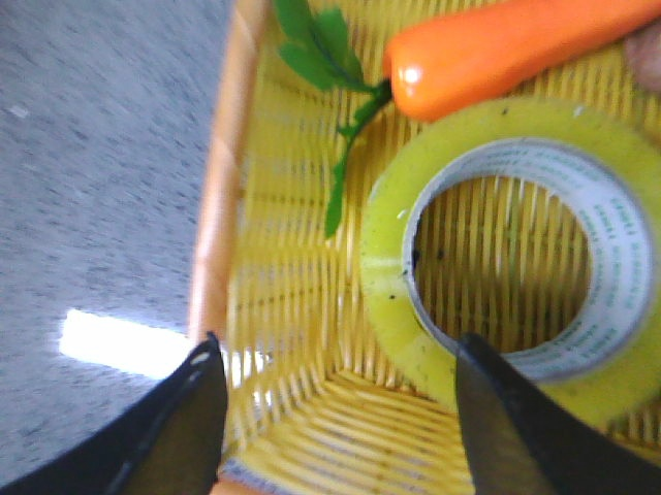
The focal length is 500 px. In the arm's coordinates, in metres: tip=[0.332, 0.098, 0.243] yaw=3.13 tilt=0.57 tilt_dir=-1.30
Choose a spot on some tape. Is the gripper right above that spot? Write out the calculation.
Tape: pixel (600, 368)
Going straight down, the gripper lands at: (379, 353)
Error right in the image ≈ 0.078 m
Error up in the image ≈ -0.005 m
Image right, in the arm's axes = (cos(yaw), sin(yaw)) = (cos(3.13), sin(3.13)) = (-1.000, 0.012)
Image up, in the arm's axes = (-sin(yaw), cos(yaw)) = (-0.012, -1.000)
Move = error right × image right + error up × image up = 0.078 × (-1.000, 0.012) + (-0.005) × (-0.012, -1.000) = (-0.078, 0.006) m
New position = tip + move = (0.332, 0.098) + (-0.078, 0.006) = (0.254, 0.104) m
Distance to move = √((-0.078)² + 0.006²) = 0.078 m
Lined up (within 0.02 m)? 0.078 ≥ 0.02, so no
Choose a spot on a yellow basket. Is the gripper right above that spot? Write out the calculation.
Yellow basket: pixel (326, 420)
Going straight down, the gripper lands at: (379, 353)
Error right in the image ≈ -0.019 m
Error up in the image ≈ -0.024 m
Image right, in the arm's axes = (cos(yaw), sin(yaw)) = (cos(3.13), sin(3.13)) = (-1.000, 0.012)
Image up, in the arm's axes = (-sin(yaw), cos(yaw)) = (-0.012, -1.000)
Move = error right × image right + error up × image up = -0.019 × (-1.000, 0.012) + (-0.024) × (-0.012, -1.000) = (0.019, 0.024) m
New position = tip + move = (0.332, 0.098) + (0.019, 0.024) = (0.351, 0.122) m
Distance to move = √(0.019² + 0.024²) = 0.031 m
Lined up (within 0.02 m)? 0.031 ≥ 0.02, so no
